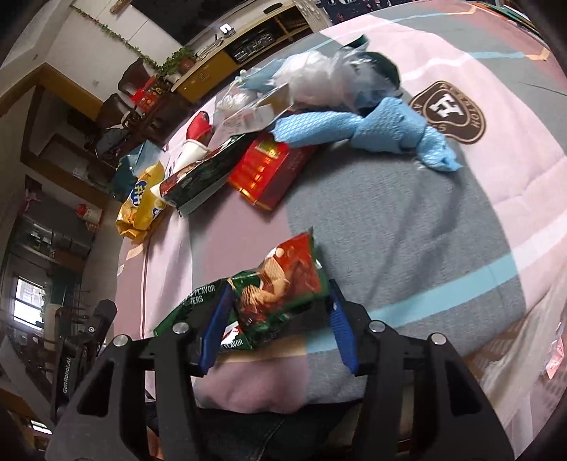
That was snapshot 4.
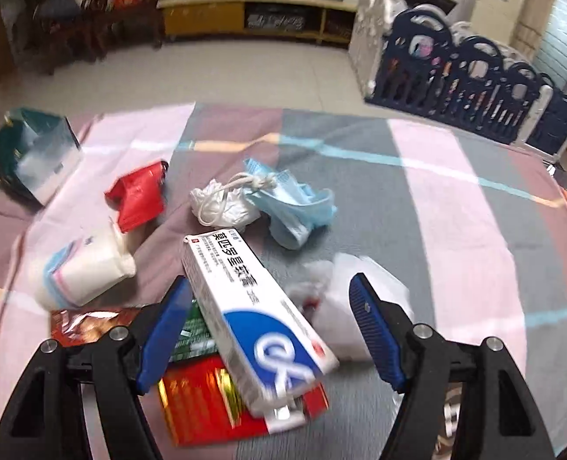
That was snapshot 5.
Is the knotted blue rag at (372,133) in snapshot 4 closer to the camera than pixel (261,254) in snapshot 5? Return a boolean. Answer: True
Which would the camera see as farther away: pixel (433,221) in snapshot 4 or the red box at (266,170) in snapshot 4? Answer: The red box at (266,170) in snapshot 4.
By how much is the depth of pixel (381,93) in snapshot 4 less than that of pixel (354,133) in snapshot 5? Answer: 194 millimeters.
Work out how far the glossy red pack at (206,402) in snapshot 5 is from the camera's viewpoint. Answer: 132 millimeters.
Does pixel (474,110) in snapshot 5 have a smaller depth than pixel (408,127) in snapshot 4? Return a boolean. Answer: False
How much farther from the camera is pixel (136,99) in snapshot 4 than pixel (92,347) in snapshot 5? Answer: 1515 millimeters.
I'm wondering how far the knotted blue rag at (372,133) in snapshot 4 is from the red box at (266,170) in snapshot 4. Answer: 90 millimeters.
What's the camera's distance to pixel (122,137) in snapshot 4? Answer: 1874 millimeters.
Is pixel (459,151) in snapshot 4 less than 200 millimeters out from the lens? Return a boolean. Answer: True
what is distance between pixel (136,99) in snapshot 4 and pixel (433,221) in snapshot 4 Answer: 2543 millimeters.
